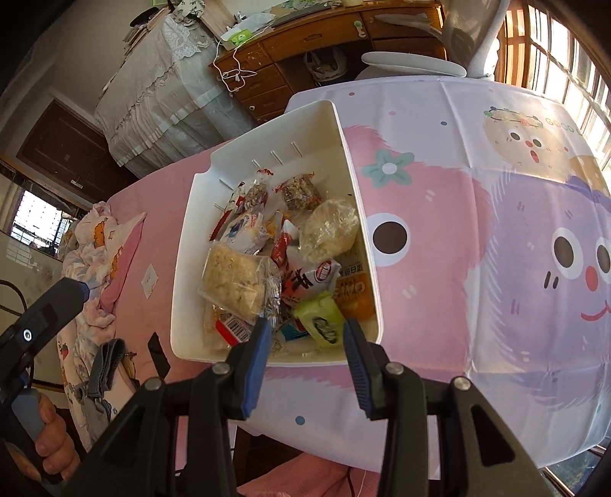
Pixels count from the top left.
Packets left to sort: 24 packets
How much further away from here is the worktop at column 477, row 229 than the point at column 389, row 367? Roughly 135 mm
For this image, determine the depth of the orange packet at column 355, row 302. Roughly 232 mm
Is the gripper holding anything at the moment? No, its jaws are open and nothing is held between them.
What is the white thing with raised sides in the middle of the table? It is a plastic bin filled with packaged snacks.
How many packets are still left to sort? There are 24 packets left to sort.
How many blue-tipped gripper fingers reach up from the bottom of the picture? Two fingers.
